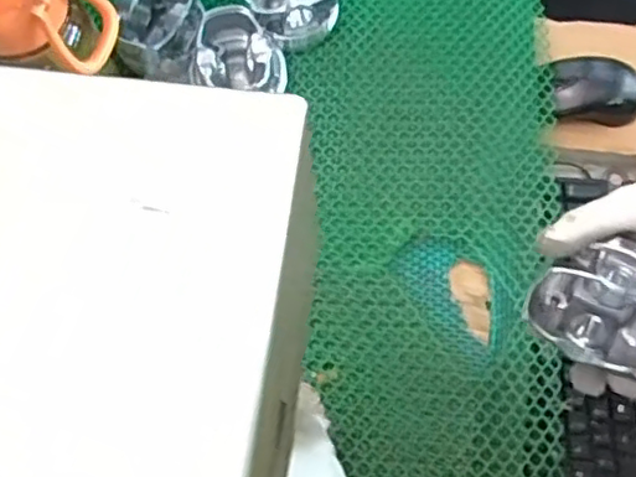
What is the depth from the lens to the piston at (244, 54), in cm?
61.4
